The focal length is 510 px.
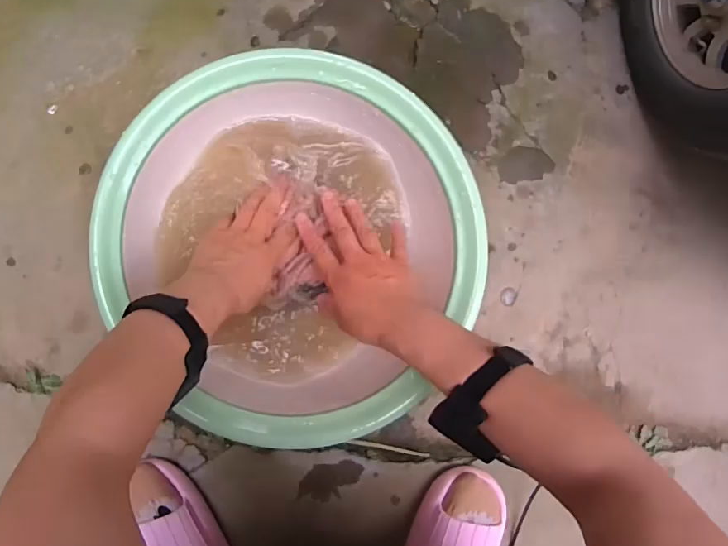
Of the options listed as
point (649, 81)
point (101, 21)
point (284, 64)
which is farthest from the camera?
point (649, 81)

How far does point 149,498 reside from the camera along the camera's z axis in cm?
48.7

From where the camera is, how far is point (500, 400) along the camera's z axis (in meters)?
0.361

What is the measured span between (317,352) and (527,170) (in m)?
0.350

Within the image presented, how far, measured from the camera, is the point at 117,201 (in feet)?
1.405

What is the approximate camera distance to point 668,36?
0.571 meters

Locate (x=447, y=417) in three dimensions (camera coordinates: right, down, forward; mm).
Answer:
(68, 125, 421)

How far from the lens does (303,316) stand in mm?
555

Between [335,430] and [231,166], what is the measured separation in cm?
29.8

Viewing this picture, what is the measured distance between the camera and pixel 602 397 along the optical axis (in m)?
0.644

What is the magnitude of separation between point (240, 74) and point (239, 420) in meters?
0.325

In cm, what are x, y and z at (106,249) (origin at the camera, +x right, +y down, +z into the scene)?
(-23.6, -1.3, 42.6)

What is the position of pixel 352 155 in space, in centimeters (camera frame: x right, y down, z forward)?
(-1.4, -12.7, 54.4)

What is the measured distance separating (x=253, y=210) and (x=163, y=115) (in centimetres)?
13.7

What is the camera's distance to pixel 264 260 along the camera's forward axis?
50.5 centimetres

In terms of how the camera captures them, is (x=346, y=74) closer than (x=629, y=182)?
Yes

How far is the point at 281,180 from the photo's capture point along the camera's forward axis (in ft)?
1.770

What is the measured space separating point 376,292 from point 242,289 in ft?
0.400

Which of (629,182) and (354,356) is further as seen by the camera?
(629,182)

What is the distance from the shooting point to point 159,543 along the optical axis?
1.522 ft

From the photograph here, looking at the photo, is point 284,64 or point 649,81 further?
point 649,81

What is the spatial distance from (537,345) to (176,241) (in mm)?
453

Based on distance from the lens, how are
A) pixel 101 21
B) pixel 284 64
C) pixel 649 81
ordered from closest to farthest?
1. pixel 284 64
2. pixel 101 21
3. pixel 649 81
